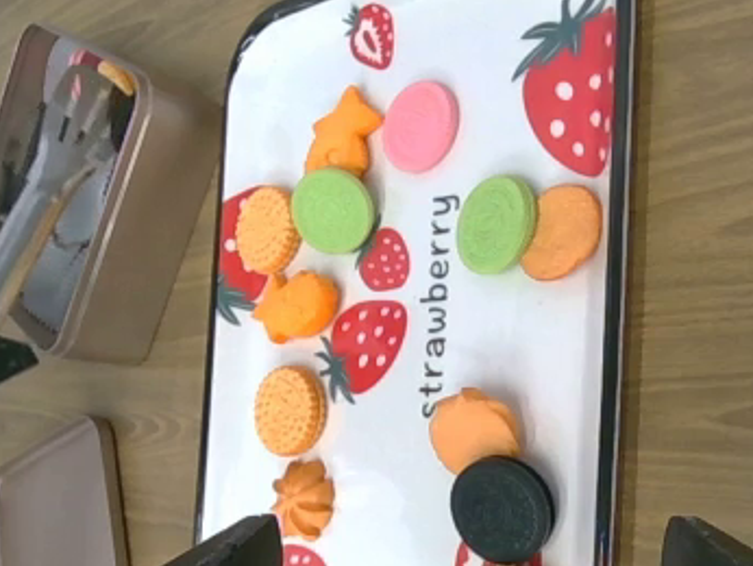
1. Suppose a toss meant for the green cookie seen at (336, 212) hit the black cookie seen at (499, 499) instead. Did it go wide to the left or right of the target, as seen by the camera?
Right
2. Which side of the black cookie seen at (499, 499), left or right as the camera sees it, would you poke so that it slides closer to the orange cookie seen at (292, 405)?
Right
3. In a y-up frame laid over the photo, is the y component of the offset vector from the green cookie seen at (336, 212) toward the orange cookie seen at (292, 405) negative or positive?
Negative
